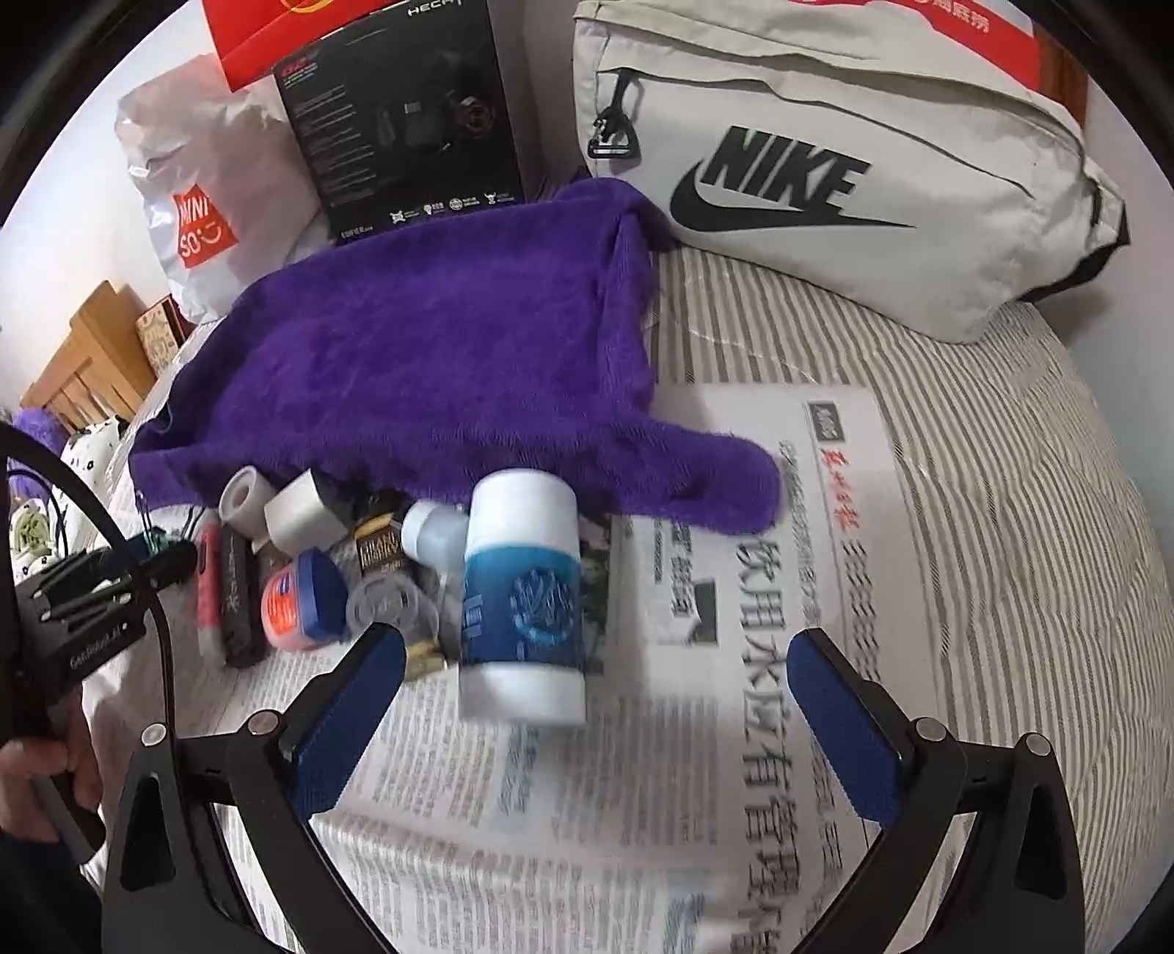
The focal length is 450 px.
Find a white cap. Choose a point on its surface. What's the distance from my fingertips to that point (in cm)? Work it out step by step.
Where the fingertips would meet: pixel (600, 624), depth ≈ 12.9 cm
White cap: pixel (519, 508), depth ≈ 13.2 cm
Forward = object depth - fingertip depth = 13.2 - 12.9 = 0.3 cm
Right of the fingertips ≈ -2.4 cm
Down from the fingertips ≈ -3.4 cm
Distance = sqrt(forward^2 + right^2 + down^2) = sqrt(0.3^2 + (-2.4)^2 + (-3.4)^2) = 4.2 cm
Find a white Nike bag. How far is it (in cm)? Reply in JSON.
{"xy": [845, 150], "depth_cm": 15.6}
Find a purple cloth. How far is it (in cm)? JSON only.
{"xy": [425, 359], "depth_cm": 22.3}
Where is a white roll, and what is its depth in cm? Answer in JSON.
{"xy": [246, 494], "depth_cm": 16.0}
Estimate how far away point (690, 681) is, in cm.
13.0
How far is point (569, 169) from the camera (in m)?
0.370
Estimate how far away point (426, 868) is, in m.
0.097
